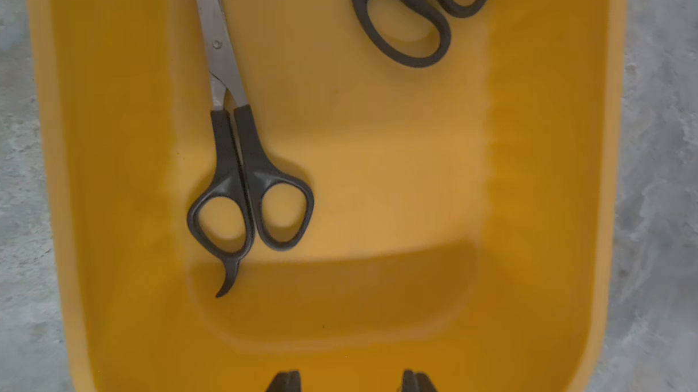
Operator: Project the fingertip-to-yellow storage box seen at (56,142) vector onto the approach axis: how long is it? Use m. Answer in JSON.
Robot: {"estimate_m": 0.028}
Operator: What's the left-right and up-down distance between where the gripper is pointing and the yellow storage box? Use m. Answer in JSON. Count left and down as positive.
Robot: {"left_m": 0.076, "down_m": -0.049}
